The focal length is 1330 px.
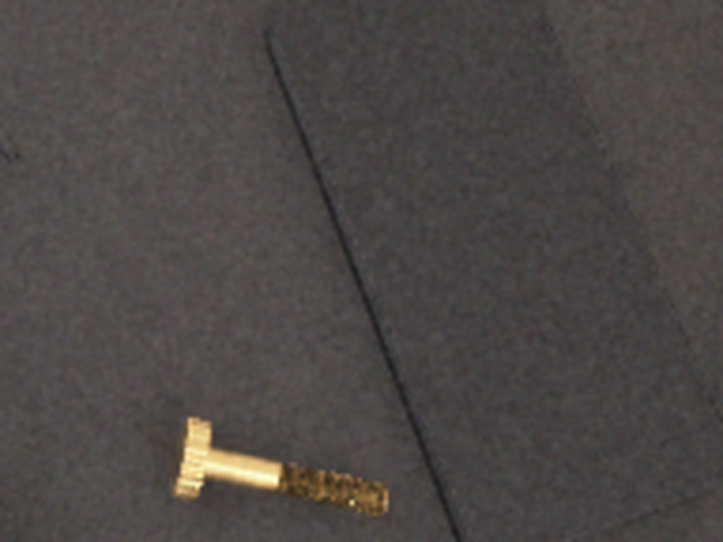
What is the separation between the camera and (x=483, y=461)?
1.109ft

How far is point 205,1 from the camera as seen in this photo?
355 mm

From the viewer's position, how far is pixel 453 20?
1.190 feet

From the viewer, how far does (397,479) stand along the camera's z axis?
0.340 meters

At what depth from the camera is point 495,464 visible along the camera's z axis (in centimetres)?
33.9
